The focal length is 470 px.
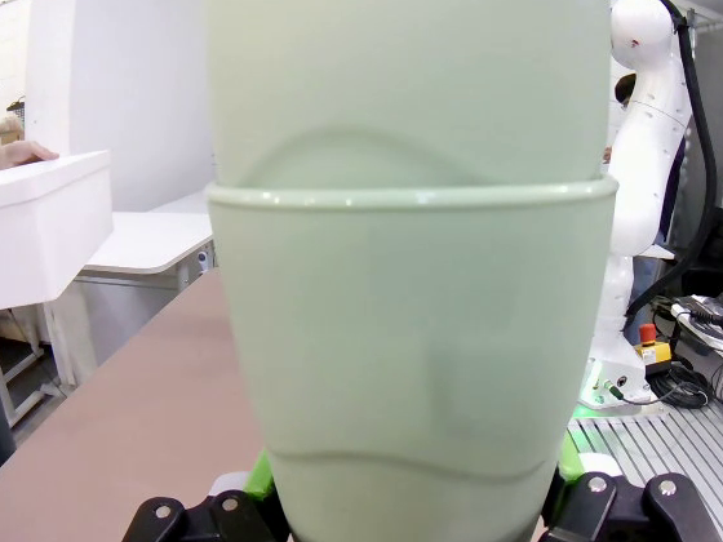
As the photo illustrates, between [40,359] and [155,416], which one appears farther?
[40,359]

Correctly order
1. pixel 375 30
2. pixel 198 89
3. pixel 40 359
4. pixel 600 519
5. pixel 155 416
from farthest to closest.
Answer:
pixel 198 89
pixel 40 359
pixel 155 416
pixel 600 519
pixel 375 30

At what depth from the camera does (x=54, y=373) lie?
210.3 centimetres

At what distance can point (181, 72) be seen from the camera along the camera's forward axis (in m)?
2.516

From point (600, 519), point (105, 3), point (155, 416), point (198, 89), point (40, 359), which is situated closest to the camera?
point (600, 519)

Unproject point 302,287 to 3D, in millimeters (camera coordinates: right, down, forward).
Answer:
(-8, 2, 65)

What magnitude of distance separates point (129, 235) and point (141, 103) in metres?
1.249

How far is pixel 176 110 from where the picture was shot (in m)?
2.536

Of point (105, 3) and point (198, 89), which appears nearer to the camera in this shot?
point (105, 3)

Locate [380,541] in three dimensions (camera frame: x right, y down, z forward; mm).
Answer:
(3, 53, 82)

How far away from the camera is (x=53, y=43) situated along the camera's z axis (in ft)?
4.918

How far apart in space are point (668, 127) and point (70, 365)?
2.467m

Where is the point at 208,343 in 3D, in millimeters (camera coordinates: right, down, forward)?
(-225, 106, 658)

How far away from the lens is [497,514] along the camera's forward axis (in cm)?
8.1

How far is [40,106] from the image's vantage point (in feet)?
5.196

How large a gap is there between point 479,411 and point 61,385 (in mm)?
2544

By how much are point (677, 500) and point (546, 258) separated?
2.51 inches

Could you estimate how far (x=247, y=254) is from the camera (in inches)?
2.67

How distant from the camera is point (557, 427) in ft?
0.261

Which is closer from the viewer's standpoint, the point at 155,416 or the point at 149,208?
the point at 155,416

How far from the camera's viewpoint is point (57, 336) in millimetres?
1945

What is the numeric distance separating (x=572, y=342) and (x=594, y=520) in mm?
40
